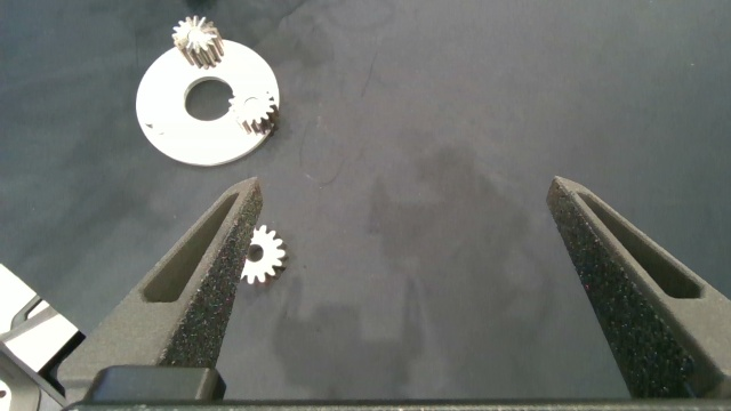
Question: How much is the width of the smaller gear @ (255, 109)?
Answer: 1.5 inches.

